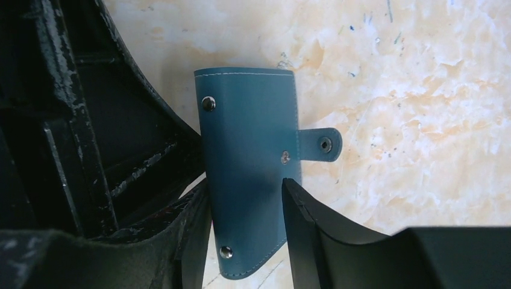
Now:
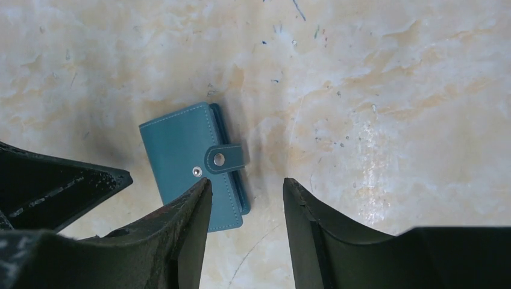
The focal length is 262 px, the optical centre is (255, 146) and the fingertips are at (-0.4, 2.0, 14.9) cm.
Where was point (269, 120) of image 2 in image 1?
[336, 115]
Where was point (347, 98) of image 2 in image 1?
[404, 112]
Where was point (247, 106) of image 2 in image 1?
[319, 93]
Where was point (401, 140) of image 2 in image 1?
[429, 159]
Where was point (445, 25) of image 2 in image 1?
[475, 71]
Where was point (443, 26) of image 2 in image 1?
[474, 72]
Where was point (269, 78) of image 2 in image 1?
[346, 69]
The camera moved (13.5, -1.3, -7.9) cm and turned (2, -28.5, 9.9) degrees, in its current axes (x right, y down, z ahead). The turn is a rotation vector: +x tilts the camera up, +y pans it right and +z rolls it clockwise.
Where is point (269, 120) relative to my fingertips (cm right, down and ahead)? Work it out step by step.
Match in image 1: (336, 115)
Lens distortion: small
With the camera's turn undone = (336, 115) rotated by (-2, 28.5, -9.9) degrees = (512, 83)
Parallax in x = 512 - 269 = 243 px
Pixels from centre = 512 - 255 = 257 px
Depth = (focal length · move right - pixels from centre · move ahead) / parallax = (262 · 13.5 - 257 · (-7.9)) / 243 = (3537 - (-2030.3)) / 243 = 5567.3 / 243 = 22.9 cm
Right of the camera = (x - centre x) · depth / focal length = (269 - 255) · 22.9 / 262 = 1.2 cm
Down from the camera = (y - centre y) · depth / focal length = (120 - 146) · 22.9 / 262 = -2.3 cm
Offset = (right, down, depth) - fingertips = (1.2, -2.3, 22.9) - (-0.4, 2.0, 14.9) = (1.6, -4.3, 8.0) cm
If I closed now, would that point be between the fingertips? no
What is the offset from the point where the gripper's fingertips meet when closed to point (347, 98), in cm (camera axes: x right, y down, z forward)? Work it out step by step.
Match in image 1: (404, 112)
Lens distortion: small
With the camera's turn undone = (404, 112) rotated by (-2, 28.5, -9.9) degrees = (656, 47)
Parallax in x = 656 - 347 = 309 px
Pixels from centre = 656 - 255 = 401 px
Depth = (focal length · move right - pixels from centre · move ahead) / parallax = (262 · 13.5 - 401 · (-7.9)) / 309 = (3537 - (-3167.9)) / 309 = 6704.9 / 309 = 21.7 cm
Right of the camera = (x - centre x) · depth / focal length = (347 - 255) · 21.7 / 262 = 7.6 cm
Down from the camera = (y - centre y) · depth / focal length = (98 - 146) · 21.7 / 262 = -4.0 cm
Offset = (right, down, depth) - fingertips = (7.6, -4.0, 21.7) - (-0.4, 2.0, 14.9) = (8.0, -6.0, 6.8) cm
If I closed now, would that point be between the fingertips? no
